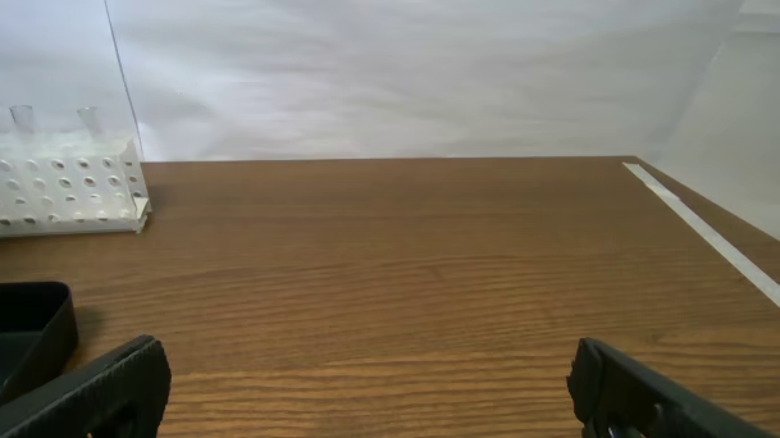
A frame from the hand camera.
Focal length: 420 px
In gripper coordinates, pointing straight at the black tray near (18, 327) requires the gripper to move down.
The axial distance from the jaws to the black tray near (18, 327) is 0.167 meters.
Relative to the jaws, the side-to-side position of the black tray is 0.269 meters left.
